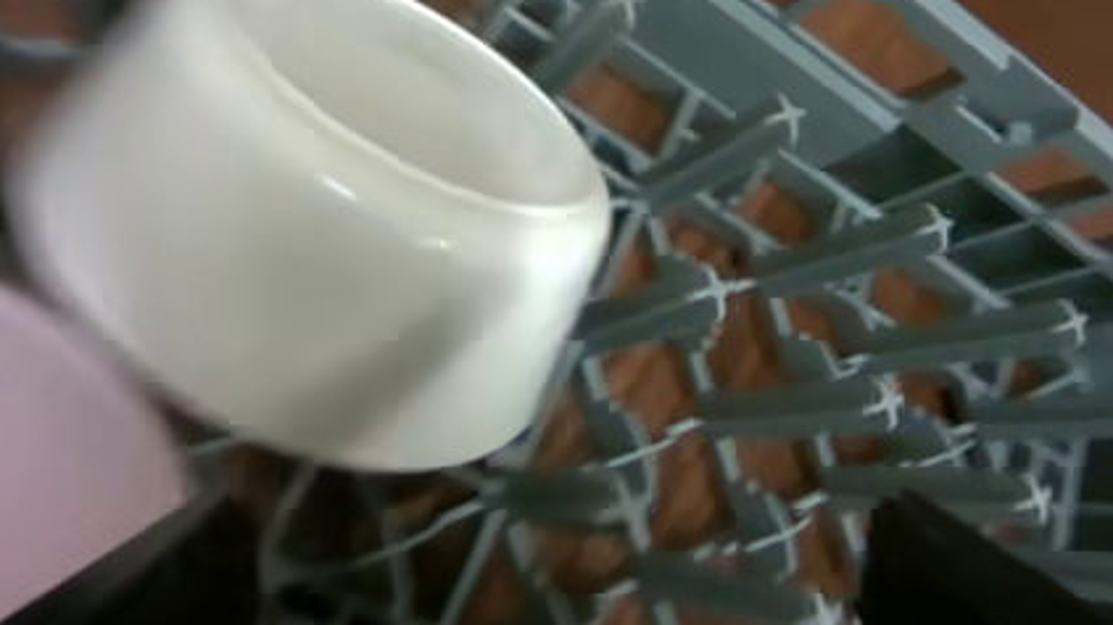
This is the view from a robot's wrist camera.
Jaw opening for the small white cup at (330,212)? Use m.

0.101m

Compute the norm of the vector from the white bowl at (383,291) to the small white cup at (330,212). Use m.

0.016m

